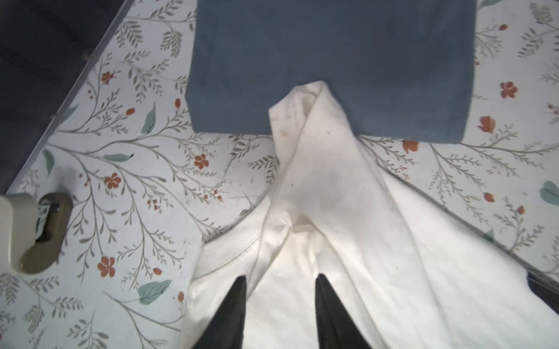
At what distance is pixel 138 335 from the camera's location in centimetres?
17.5

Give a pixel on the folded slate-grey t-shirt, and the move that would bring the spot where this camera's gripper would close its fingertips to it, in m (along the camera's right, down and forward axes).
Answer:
[332, 60], offset (0.046, -0.143, 0.074)

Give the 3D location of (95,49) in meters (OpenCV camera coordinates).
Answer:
(-0.255, -0.163, 0.270)

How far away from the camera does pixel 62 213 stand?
0.612 ft

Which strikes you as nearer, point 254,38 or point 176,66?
point 254,38

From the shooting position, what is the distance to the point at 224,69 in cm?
17.2

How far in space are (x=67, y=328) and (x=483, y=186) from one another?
399 millimetres

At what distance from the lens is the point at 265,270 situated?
17.1cm

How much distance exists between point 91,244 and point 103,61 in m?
0.18

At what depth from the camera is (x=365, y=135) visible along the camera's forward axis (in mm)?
189

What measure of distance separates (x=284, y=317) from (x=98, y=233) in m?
0.19

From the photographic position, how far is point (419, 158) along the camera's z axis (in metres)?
0.18

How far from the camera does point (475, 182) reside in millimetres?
179

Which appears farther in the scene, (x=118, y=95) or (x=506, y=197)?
(x=118, y=95)

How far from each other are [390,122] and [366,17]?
0.299 feet

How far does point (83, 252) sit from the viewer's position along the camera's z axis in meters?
0.19

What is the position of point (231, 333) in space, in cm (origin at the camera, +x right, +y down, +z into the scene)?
(-1.7, 5.1, 6.7)
